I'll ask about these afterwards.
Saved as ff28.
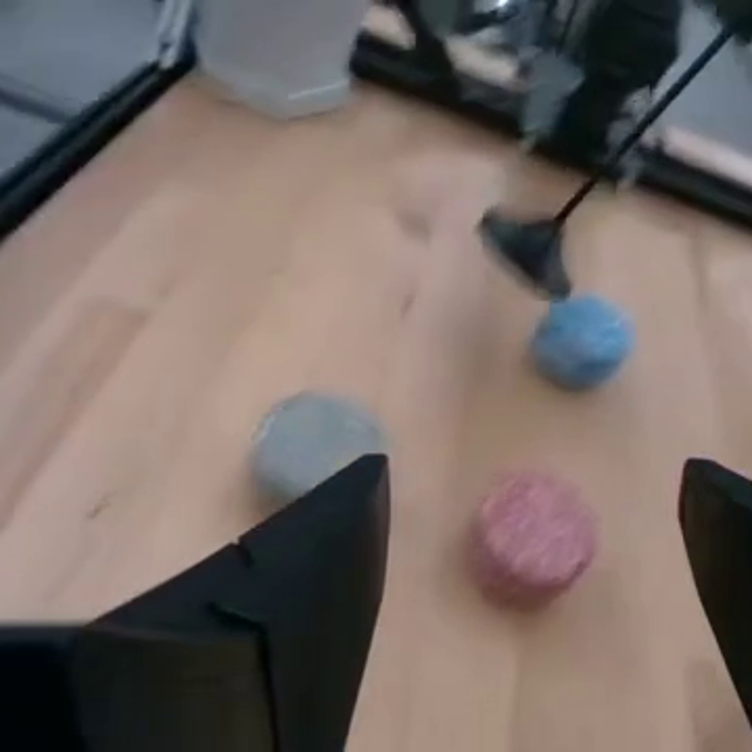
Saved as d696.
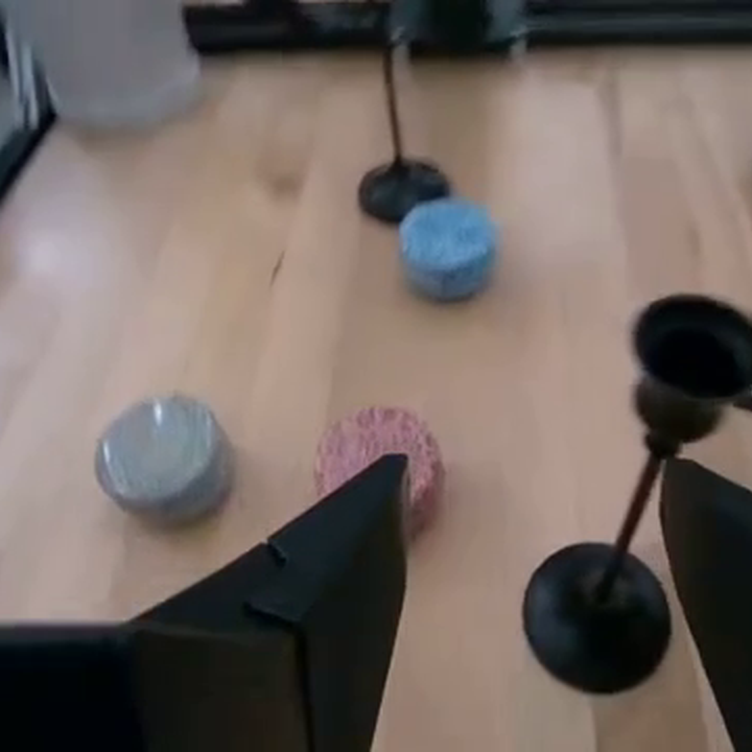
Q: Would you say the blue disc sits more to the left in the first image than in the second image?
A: No.
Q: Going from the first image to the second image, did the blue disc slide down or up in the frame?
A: Up.
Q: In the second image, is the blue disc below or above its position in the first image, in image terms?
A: Above.
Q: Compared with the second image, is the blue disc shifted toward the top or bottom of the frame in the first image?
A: Bottom.
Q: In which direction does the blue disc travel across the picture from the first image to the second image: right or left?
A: Left.
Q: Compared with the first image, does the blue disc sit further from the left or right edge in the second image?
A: Right.
